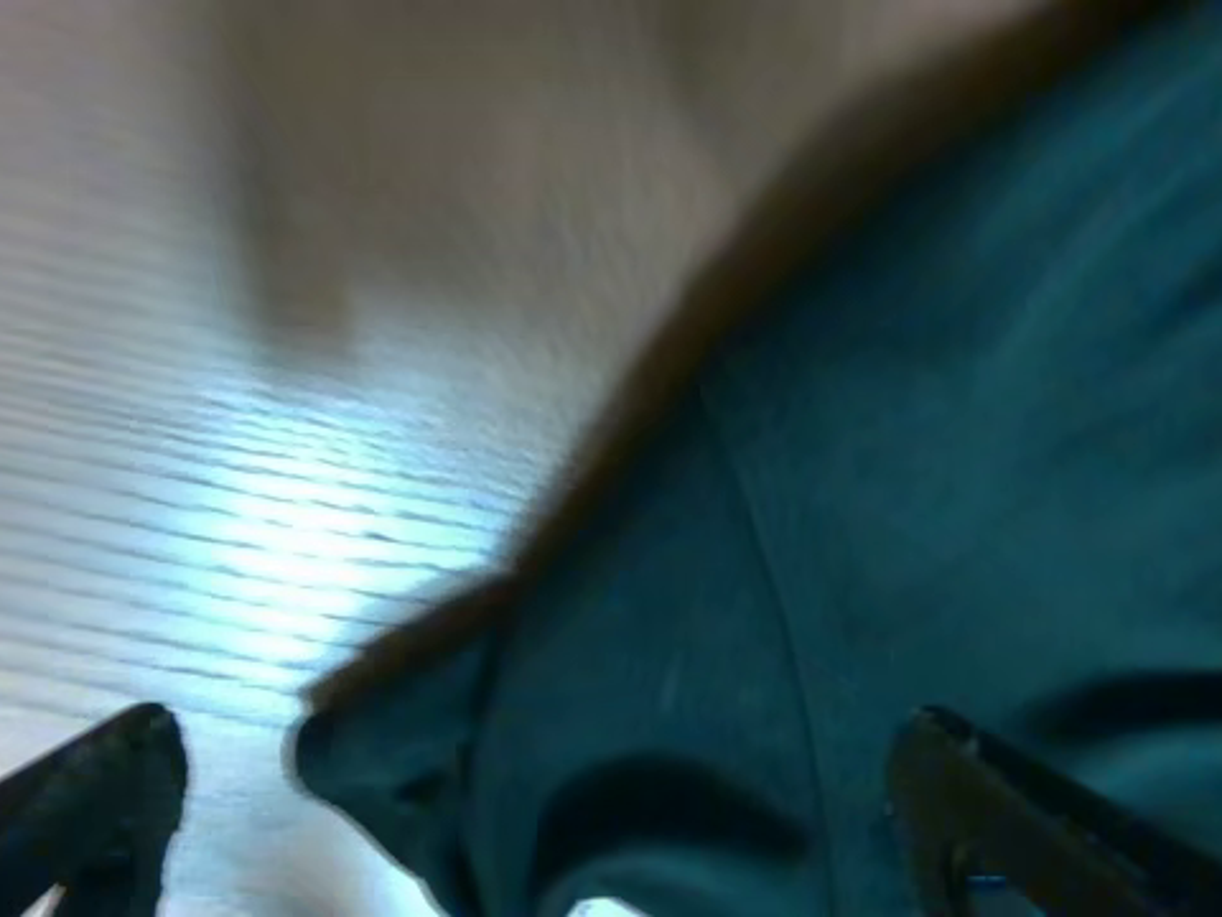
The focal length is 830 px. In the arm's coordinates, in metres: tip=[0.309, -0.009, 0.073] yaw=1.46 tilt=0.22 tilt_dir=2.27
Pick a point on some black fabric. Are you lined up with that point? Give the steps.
Black fabric: pixel (981, 505)
Where the gripper would land: (478, 499)
Offset right in the picture ~ 0.113 m
Offset up in the picture ~ -0.004 m
Picture right, in the arm's axes = (cos(yaw), sin(yaw)) = (cos(1.46), sin(1.46)) = (0.111, 0.994)
Picture up, in the arm's axes = (-sin(yaw), cos(yaw)) = (-0.994, 0.111)
Move = offset right * picture right + offset up * picture up = 0.113 * (0.111, 0.994) + (-0.004) * (-0.994, 0.111) = (0.017, 0.112) m
Target = tip + move = (0.309, -0.009) + (0.017, 0.112) = (0.326, 0.103) m
Distance to move = sqrt(0.017**2 + 0.112**2) = 0.113 m
Lined up (within 0.02 m)? 0.113 >= 0.02, so no
